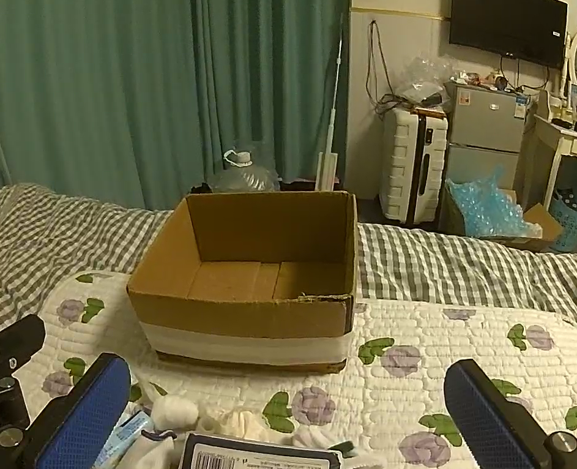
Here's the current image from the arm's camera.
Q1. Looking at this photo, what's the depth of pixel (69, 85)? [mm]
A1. 1141 mm or so.

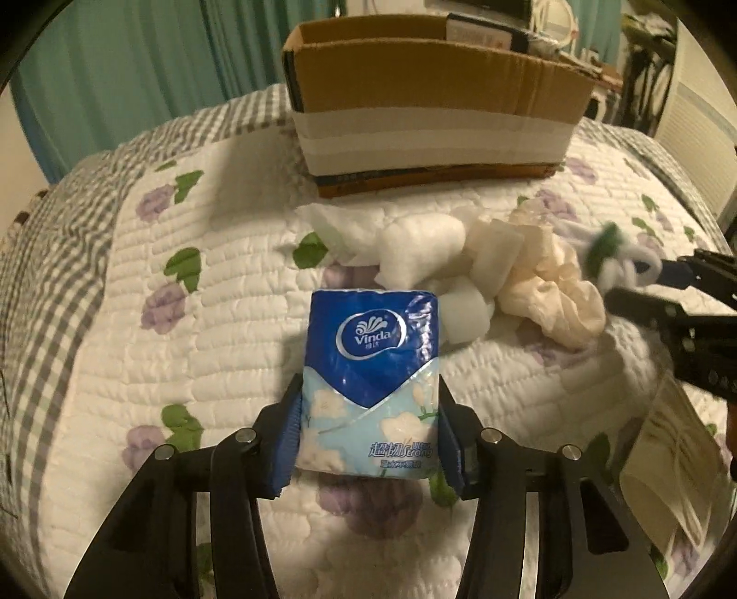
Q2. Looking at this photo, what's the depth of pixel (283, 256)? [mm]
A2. 163 mm or so.

